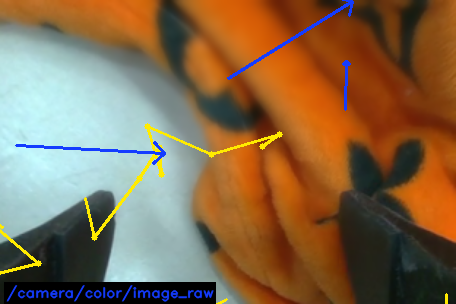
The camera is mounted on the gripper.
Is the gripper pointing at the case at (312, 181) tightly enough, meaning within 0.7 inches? No.
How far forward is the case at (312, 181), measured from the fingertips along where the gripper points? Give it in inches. Approximately 0.3 inches.
